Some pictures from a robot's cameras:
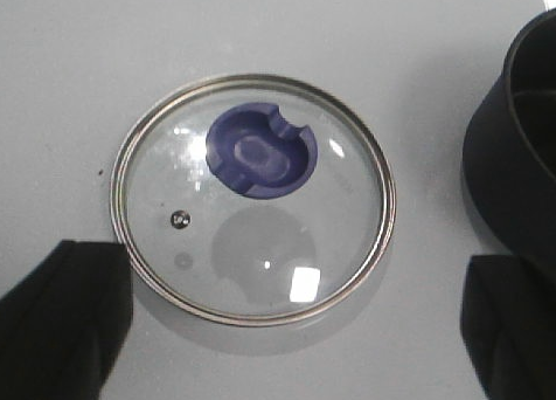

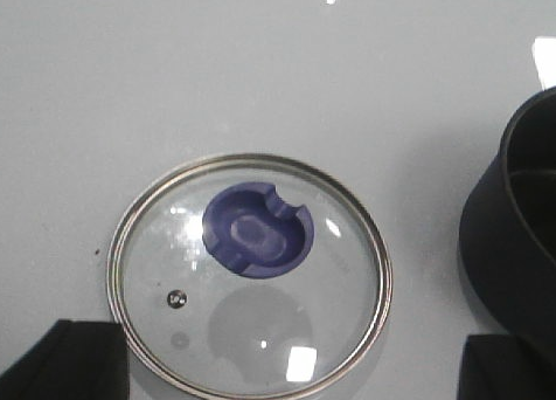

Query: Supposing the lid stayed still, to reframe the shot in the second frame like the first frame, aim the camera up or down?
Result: down
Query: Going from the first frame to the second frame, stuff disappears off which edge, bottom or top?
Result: bottom
